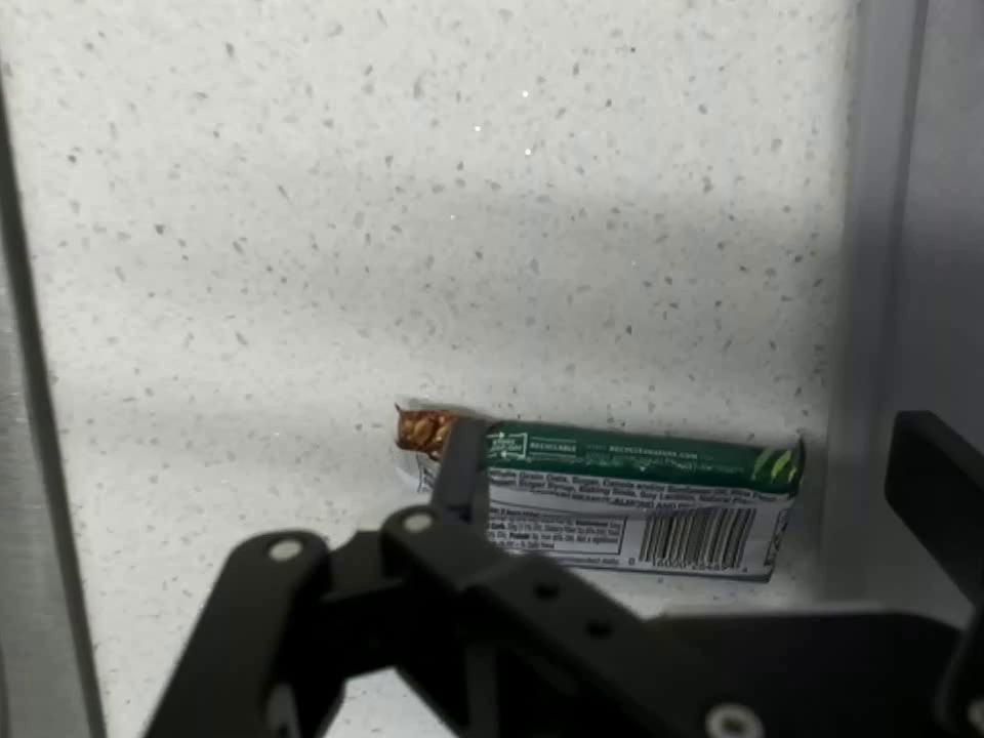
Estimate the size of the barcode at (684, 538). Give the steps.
True size ~ 3.2 cm
Edge pixels: (643, 538), (746, 538)
Apparent size = 746 - 643 = 103 px
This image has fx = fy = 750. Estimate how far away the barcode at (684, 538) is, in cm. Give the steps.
Depth = focal length * true size / apparent size = 750 * 3.2 / 103 = 23.3 cm
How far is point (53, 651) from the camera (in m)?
0.27
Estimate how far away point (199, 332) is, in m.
0.22
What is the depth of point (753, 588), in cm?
26.2
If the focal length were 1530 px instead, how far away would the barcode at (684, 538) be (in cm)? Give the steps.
Depth = focal length * true size / apparent size = 1530 * 3.2 / 103 = 47.5 cm
